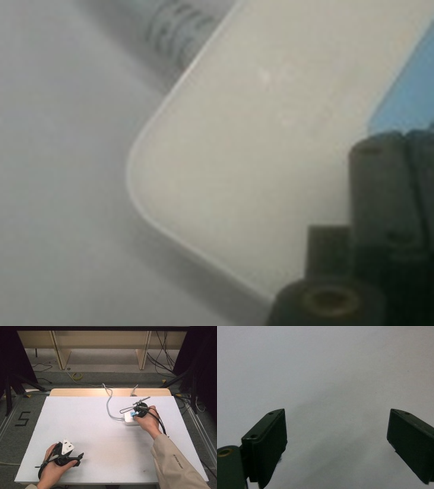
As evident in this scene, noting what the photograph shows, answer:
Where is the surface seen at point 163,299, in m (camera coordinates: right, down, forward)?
(-0.010, 0.028, 0.145)

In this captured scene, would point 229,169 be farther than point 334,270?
Yes

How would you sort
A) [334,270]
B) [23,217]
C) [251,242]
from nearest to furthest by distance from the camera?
[334,270]
[251,242]
[23,217]

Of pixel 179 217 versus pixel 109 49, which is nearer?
pixel 179 217

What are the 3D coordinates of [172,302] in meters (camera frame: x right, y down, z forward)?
(-0.008, 0.028, 0.145)

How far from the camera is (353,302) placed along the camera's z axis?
7.1cm

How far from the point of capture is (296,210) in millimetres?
116

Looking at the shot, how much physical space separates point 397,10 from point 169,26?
45mm

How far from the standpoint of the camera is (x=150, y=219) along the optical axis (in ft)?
0.40

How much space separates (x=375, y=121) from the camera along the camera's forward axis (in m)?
0.12

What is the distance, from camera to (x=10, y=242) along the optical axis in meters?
0.15

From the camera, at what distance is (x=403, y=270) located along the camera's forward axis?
7.4cm

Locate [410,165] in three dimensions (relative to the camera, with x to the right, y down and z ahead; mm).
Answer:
(25, 0, 87)

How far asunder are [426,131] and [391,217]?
4.1 centimetres

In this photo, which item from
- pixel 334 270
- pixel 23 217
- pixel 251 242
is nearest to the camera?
pixel 334 270

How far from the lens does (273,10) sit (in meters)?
0.13

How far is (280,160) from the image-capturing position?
0.12 m

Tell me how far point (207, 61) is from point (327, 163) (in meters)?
0.03

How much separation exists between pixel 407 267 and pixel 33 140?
0.343 ft

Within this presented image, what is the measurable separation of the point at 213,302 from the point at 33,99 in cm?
6.1

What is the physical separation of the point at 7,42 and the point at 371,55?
87 mm

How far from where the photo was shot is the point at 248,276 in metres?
0.12

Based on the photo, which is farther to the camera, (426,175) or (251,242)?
(251,242)
